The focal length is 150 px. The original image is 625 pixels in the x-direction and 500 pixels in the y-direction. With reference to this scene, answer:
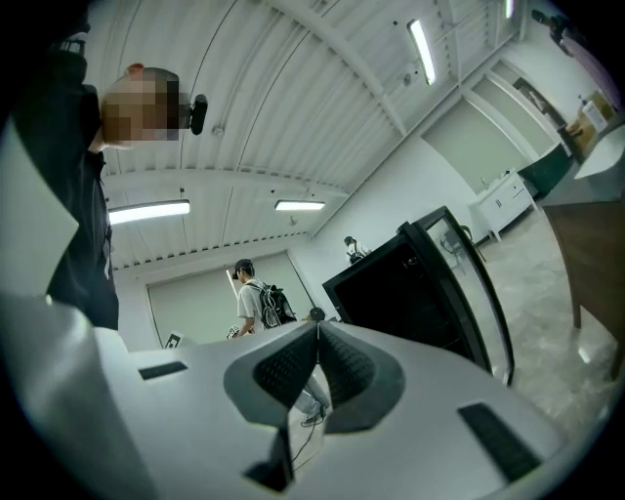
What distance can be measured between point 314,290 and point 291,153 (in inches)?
125.06

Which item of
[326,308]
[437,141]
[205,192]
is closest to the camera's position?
[205,192]

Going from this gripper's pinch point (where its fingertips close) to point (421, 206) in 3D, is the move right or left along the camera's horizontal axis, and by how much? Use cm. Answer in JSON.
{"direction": "right", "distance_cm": 213.6}

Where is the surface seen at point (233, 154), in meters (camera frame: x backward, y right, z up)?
(-1.477, -1.032, 1.172)

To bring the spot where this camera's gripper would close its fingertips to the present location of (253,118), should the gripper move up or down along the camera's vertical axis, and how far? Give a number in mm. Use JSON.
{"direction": "up", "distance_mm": 1500}

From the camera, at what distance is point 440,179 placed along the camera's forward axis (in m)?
2.264

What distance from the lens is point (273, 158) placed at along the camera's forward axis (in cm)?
185.4

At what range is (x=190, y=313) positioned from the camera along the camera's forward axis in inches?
86.76

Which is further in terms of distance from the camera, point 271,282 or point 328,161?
point 271,282

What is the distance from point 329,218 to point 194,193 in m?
3.257

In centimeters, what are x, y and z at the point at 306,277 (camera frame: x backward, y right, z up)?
(-393.0, -32.3, -74.5)

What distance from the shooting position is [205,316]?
2.345 m

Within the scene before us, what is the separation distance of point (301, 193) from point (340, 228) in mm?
1542

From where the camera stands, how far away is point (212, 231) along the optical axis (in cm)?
239.0

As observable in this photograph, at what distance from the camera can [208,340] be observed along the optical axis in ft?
7.153

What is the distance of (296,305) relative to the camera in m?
3.650

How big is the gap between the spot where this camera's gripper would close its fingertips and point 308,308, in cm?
399.4

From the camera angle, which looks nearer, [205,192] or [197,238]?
[205,192]

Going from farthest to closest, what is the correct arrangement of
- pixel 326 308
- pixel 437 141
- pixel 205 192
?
pixel 326 308, pixel 437 141, pixel 205 192

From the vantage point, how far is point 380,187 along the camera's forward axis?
310.6 centimetres

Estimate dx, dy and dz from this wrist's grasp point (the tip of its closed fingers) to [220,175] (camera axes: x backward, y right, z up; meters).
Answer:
(-1.407, -1.205, 0.983)

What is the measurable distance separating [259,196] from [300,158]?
94.0 centimetres

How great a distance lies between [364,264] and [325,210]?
12.342ft

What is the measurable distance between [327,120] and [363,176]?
1792 millimetres

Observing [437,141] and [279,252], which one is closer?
[437,141]

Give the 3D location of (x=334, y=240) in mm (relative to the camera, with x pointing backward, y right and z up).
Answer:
(-4168, 466, 273)

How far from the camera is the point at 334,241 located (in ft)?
13.694
